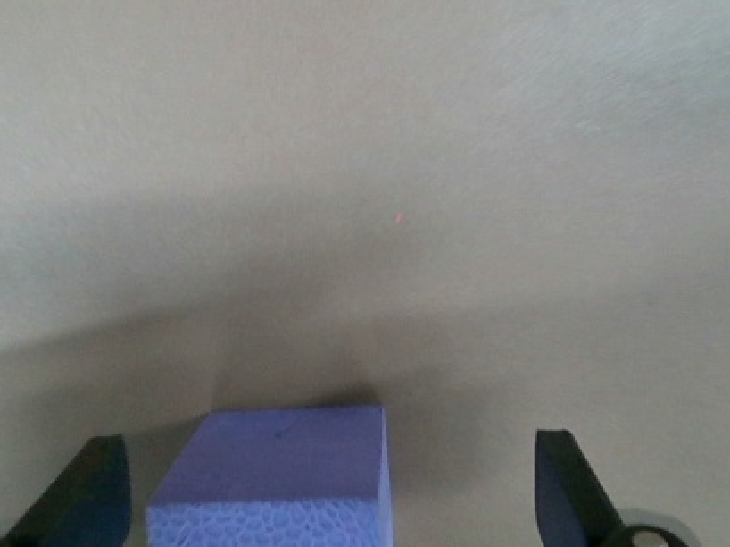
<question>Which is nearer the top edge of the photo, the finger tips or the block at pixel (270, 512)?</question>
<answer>the finger tips</answer>
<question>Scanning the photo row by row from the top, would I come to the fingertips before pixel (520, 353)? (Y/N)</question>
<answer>N</answer>
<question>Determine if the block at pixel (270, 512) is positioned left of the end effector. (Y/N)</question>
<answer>Y</answer>
